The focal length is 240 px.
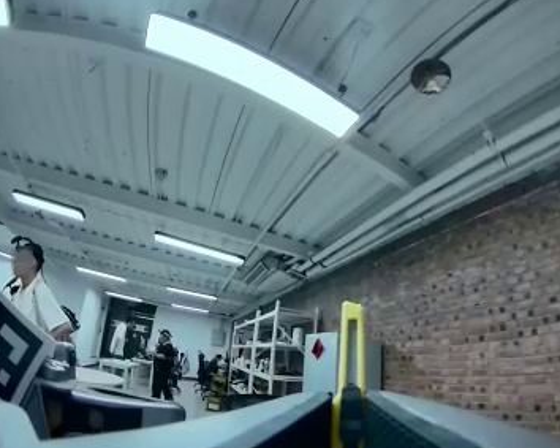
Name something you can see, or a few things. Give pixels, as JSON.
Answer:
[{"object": "utility knife", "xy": [345, 396]}]

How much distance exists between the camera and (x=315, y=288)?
3.400 meters

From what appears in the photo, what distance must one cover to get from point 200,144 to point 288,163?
774 mm

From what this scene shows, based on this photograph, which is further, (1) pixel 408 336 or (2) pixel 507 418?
(1) pixel 408 336

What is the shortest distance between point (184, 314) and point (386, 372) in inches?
180.29

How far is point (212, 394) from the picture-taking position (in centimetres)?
412.2

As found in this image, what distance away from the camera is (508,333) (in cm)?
90.6

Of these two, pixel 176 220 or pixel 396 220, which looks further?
pixel 176 220

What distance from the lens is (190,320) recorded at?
5.024 metres

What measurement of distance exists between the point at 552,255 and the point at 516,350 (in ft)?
2.103

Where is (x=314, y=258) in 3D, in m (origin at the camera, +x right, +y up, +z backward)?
(0.398, -0.414, -2.857)

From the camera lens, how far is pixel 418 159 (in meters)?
1.771

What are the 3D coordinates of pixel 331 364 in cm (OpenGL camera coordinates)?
(35.1, -107.9, -160.9)

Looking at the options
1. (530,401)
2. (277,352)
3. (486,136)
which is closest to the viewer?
(530,401)

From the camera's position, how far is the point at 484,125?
130.4cm

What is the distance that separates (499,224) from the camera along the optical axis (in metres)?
1.242

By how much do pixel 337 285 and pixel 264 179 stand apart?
1.561m

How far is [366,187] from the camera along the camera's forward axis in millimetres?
2214
